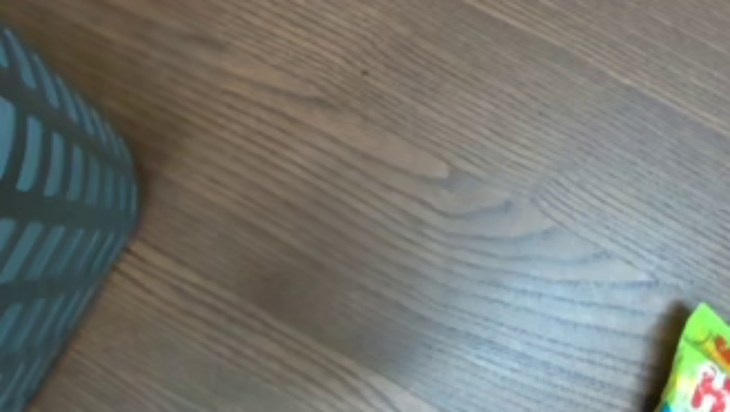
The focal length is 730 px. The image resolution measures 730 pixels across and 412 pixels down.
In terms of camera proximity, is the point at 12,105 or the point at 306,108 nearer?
the point at 12,105

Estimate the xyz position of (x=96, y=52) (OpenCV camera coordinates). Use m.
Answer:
(-0.155, -0.088, 0.424)

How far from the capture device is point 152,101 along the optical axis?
16.54 inches

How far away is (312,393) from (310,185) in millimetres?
117

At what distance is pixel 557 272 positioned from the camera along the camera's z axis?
1.330ft

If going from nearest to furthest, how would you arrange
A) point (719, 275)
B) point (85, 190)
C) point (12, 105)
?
1. point (12, 105)
2. point (85, 190)
3. point (719, 275)

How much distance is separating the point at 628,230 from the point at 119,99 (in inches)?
11.81

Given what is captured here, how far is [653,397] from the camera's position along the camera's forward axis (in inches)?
15.66

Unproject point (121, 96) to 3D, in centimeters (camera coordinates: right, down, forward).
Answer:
(-14.1, -6.2, 42.1)

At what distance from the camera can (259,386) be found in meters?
0.40

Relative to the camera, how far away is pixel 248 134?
0.42 metres

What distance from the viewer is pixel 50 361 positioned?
1.220 ft

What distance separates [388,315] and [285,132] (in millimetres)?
119

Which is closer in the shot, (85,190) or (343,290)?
(85,190)

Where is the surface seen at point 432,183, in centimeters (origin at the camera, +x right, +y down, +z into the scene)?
(3.8, -1.2, 41.2)

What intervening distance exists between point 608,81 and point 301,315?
21.9cm

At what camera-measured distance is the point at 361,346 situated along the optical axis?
0.40 m

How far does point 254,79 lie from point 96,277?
141 mm

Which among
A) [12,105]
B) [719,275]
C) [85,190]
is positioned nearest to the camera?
[12,105]

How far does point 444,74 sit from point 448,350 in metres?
0.16

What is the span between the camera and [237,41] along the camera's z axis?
16.63 inches

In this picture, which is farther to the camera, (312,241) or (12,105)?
(312,241)

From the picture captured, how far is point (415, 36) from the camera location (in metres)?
0.42
